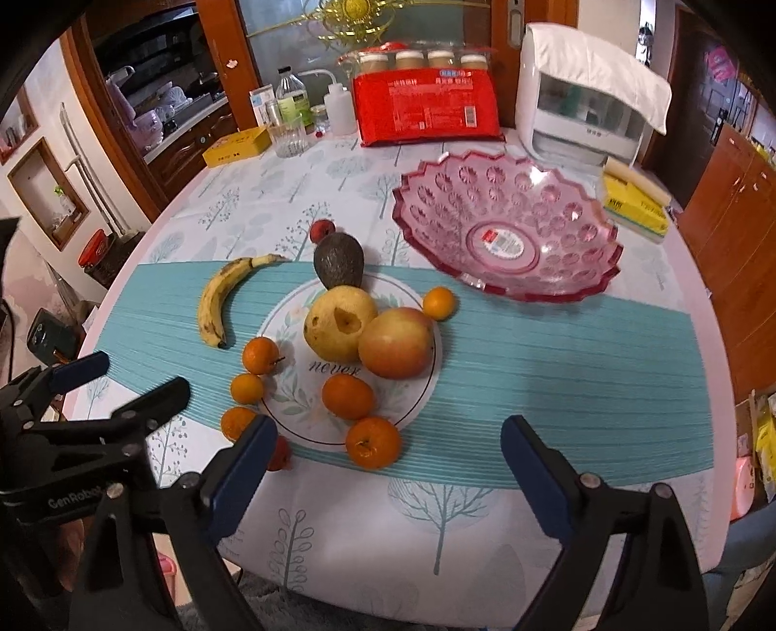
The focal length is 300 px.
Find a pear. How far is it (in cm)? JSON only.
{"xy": [340, 323], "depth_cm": 26.0}
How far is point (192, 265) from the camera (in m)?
0.400
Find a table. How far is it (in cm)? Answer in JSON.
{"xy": [558, 389], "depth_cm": 25.8}
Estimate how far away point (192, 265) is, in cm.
39.9
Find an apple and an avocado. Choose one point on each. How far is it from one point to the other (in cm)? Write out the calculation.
Apple: pixel (396, 342), depth ≈ 22.9 cm
Avocado: pixel (340, 265), depth ≈ 29.9 cm
Gap in the image plane ≈ 9.6 cm
Depth gap = 29.9 - 22.9 = 7.0 cm
Total distance = sqrt(gap in the image plane^2 + depth gap^2) = sqrt(9.6^2 + 7.0^2) = 11.9 cm
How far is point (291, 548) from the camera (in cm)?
20.7
